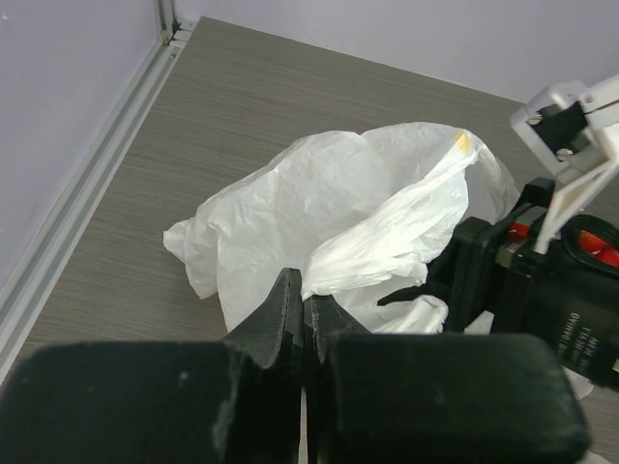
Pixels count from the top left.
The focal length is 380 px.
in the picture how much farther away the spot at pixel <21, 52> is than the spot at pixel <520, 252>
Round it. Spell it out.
Twenty centimetres.

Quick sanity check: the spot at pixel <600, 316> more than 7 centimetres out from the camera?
Yes.

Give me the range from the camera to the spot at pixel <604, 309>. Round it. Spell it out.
Seventeen centimetres.

